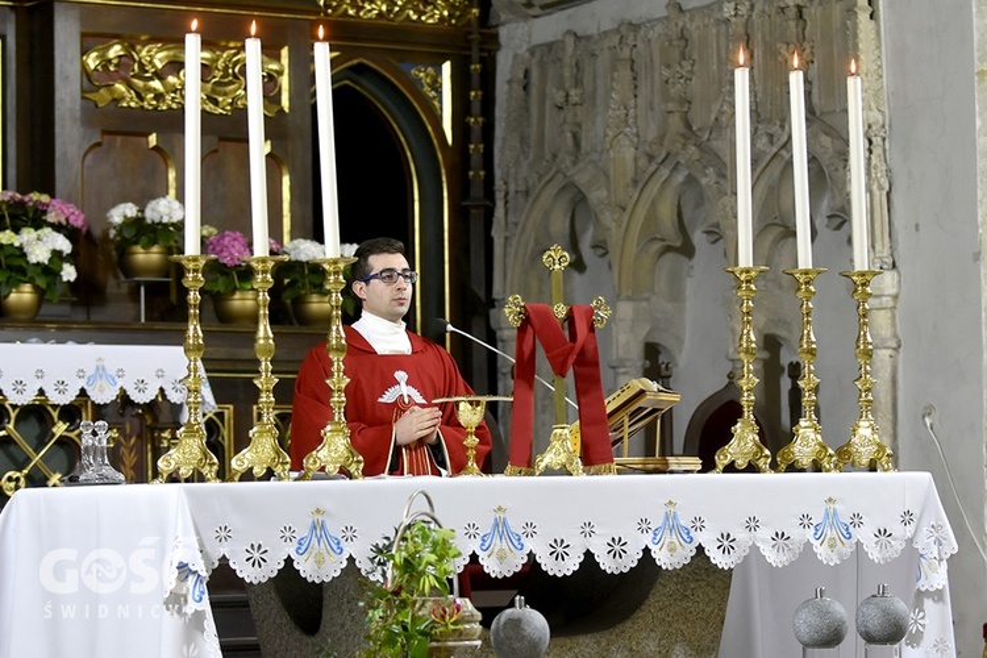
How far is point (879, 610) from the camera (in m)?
9.266
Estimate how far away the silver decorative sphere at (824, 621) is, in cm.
924.2
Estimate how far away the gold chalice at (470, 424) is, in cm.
1057.0
